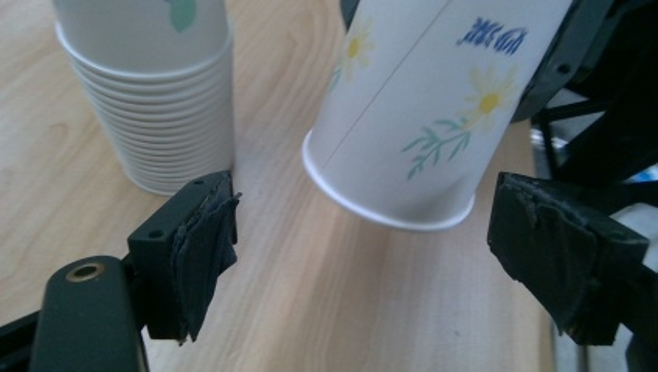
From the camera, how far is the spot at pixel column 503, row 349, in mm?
The depth is 204 millimetres.

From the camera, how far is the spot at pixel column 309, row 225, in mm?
The depth is 222 millimetres.

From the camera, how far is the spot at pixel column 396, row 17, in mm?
The depth is 95 millimetres.

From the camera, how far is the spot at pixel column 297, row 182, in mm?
The depth is 238 millimetres.

